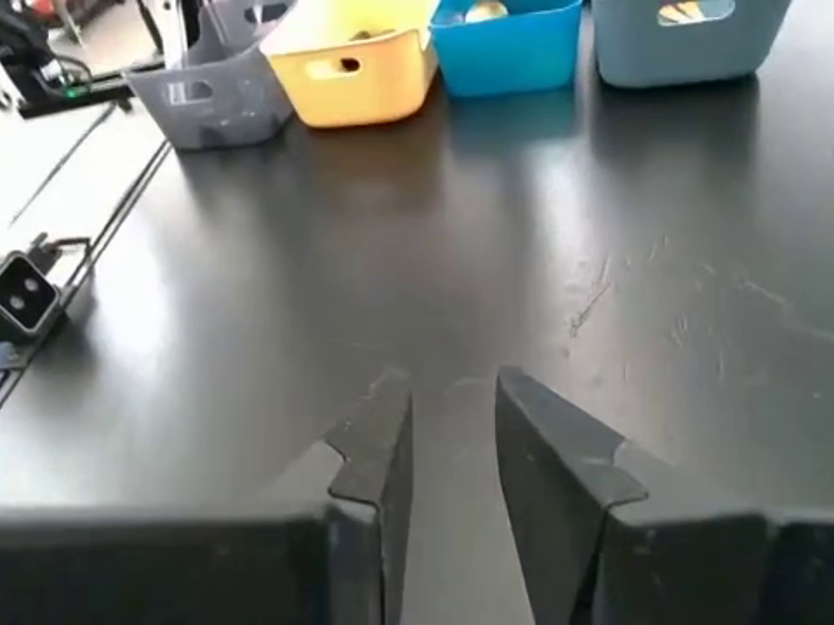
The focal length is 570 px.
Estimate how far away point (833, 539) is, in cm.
3.5
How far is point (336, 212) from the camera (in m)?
0.421
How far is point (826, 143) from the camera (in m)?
0.355
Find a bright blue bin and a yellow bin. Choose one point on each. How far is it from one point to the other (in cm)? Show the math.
Bright blue bin: pixel (506, 54), depth ≈ 47.0 cm
Yellow bin: pixel (348, 51), depth ≈ 45.4 cm
Offset across the image ≈ 13.1 cm
Depth offset = 47.0 - 45.4 = 1.6 cm
Straight-line distance = √(offset across the image² + depth offset²) = √(13.1² + 1.6²) = 13.2 cm
